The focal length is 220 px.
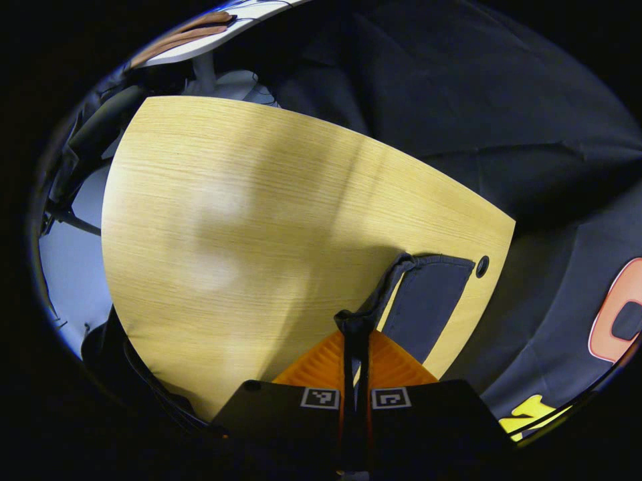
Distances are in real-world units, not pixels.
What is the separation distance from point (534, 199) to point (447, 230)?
16.91 inches

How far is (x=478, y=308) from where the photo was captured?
42.7cm

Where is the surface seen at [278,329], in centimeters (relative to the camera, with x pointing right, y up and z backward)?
(-6.0, -13.0, -25.6)

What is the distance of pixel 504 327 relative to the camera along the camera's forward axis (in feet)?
1.201

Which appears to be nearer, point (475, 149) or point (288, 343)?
point (288, 343)

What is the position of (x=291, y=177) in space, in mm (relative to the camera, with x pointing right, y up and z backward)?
(-33, 73, -212)

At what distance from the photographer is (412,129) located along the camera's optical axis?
58.5 centimetres

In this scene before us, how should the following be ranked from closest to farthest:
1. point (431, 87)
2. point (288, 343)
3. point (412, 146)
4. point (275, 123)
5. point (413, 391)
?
point (413, 391), point (275, 123), point (288, 343), point (431, 87), point (412, 146)

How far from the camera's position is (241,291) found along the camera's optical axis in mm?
228

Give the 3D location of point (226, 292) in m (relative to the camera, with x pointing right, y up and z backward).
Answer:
(-0.111, -0.066, -0.223)

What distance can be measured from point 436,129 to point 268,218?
2.079 ft

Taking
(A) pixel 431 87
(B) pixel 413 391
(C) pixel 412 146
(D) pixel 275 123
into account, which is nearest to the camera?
(B) pixel 413 391

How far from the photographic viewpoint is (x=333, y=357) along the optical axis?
0.102 meters

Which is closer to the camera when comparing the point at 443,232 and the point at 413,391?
the point at 413,391

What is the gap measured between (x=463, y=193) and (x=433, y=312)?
0.864ft

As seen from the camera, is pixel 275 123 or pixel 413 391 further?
pixel 275 123

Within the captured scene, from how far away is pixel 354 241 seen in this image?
0.255m

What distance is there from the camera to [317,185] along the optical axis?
22.3 cm

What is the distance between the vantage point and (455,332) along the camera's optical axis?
42.2 centimetres

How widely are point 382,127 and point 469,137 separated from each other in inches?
12.78

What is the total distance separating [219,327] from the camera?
9.07 inches

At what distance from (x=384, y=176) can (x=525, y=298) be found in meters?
0.503

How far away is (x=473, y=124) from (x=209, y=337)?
0.813 metres
